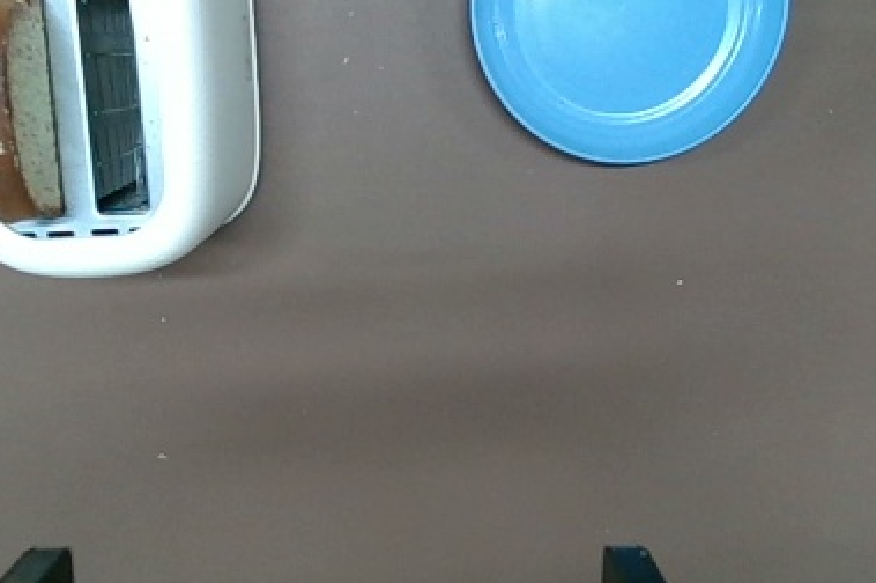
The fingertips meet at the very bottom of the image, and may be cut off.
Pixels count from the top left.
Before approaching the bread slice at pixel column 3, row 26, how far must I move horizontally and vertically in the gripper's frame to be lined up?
To center the bread slice at pixel column 3, row 26 on the tool axis, the gripper moves 156mm left and 128mm up.
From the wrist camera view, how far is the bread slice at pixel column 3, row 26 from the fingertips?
The fingertips are 299mm from the bread slice at pixel column 3, row 26.
